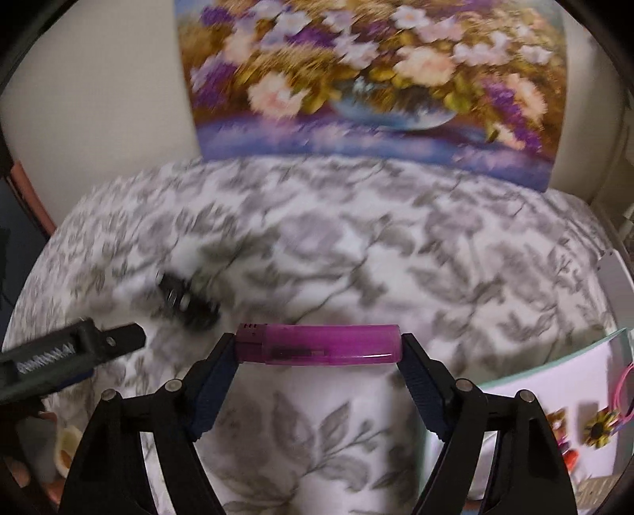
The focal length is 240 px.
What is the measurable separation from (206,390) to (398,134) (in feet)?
1.108

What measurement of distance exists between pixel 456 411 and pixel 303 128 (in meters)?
0.346

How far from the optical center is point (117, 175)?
17.37 inches

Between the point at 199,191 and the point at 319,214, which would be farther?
the point at 199,191

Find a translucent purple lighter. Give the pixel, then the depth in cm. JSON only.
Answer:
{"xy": [319, 344], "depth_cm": 10.7}

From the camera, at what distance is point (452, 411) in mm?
61

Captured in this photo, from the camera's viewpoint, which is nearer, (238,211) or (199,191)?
(238,211)

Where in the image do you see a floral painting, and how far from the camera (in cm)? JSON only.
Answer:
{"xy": [369, 79], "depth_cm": 22.9}

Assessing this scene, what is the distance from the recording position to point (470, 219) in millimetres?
223

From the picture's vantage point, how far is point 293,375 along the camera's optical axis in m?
0.156

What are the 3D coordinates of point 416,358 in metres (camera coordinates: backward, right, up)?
(-0.090, 0.041, -0.035)

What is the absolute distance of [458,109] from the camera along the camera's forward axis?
0.223 m

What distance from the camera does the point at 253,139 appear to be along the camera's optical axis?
319 mm

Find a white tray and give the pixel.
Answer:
(555,380)

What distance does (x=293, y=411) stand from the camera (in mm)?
141

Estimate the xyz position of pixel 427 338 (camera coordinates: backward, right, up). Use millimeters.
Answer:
(-159, 81, -48)

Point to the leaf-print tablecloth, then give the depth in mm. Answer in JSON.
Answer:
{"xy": [357, 254], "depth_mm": 209}

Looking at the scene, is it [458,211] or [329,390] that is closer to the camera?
[329,390]

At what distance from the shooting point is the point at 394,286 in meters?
0.187

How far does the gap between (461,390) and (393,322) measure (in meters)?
0.102

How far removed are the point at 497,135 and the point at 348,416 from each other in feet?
1.233
